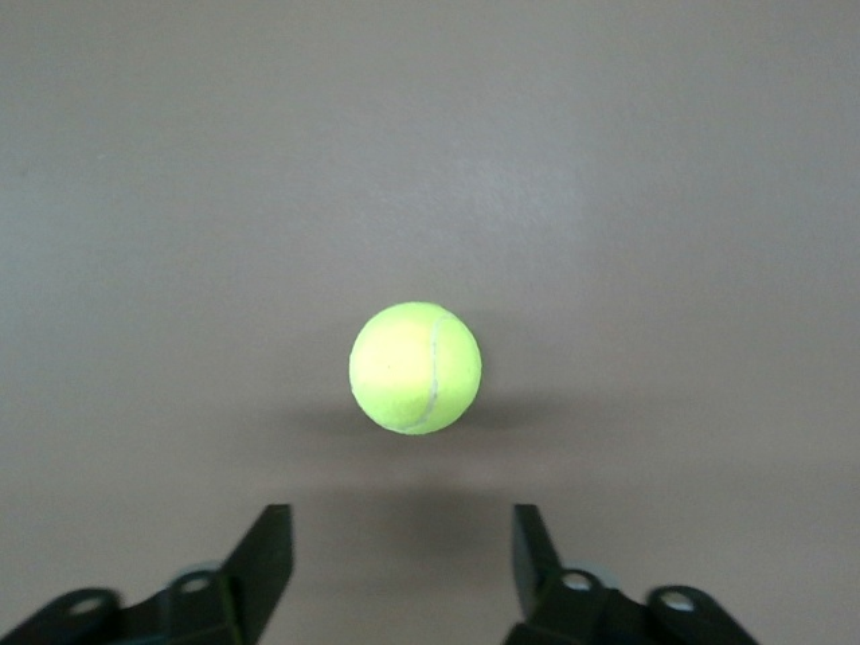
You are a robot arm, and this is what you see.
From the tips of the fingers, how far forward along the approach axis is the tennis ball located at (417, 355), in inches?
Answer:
Approx. 3.2 in.
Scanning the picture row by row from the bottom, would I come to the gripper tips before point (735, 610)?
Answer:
No.
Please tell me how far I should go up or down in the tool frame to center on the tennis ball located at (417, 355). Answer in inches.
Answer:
1.7 in up.
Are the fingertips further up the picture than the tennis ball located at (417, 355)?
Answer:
No.
